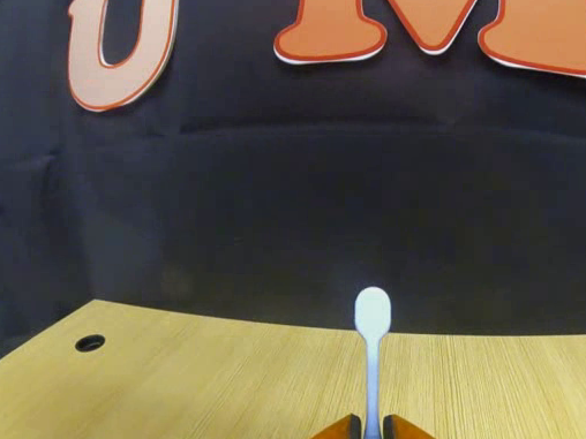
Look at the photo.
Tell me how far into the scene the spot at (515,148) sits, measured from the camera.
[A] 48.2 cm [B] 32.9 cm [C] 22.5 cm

B

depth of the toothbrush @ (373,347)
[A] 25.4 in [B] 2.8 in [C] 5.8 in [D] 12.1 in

C

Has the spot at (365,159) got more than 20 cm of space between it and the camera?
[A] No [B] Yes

B

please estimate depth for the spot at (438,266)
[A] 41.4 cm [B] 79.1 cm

A

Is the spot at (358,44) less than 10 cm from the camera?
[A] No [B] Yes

A

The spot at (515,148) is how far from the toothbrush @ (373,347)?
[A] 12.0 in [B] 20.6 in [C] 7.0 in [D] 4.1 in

A

